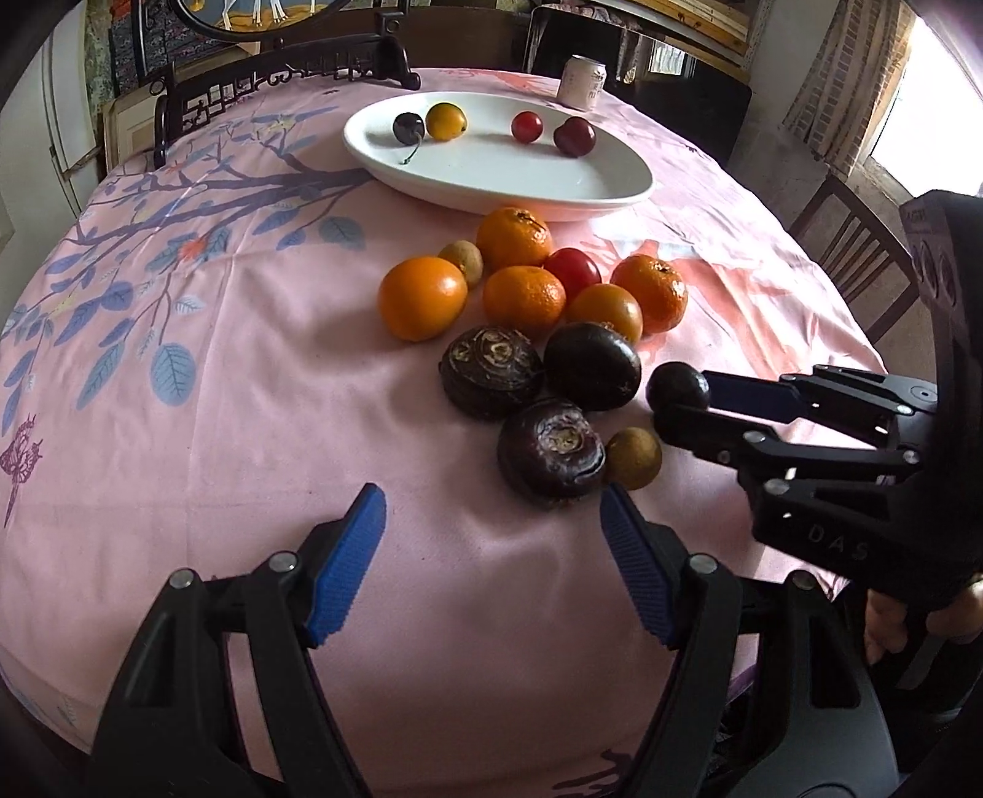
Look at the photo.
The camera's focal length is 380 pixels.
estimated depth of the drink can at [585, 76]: 40.3 cm.
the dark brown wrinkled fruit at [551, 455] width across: 3.7 cm.
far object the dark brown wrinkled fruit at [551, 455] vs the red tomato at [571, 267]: The red tomato.
